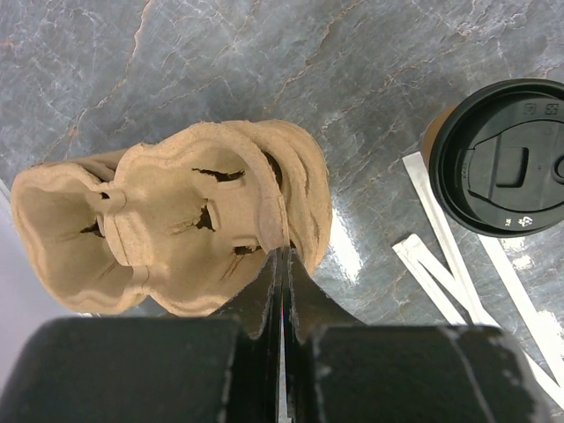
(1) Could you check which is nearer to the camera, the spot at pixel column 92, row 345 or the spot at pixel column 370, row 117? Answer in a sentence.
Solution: The spot at pixel column 92, row 345 is closer.
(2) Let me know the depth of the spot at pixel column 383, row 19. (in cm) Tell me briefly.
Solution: Roughly 25.9 centimeters from the viewpoint.
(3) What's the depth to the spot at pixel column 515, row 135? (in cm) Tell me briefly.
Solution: Somewhere near 17.6 centimeters.
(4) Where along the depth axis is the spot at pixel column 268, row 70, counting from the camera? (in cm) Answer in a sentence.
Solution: That's 28.1 centimeters.
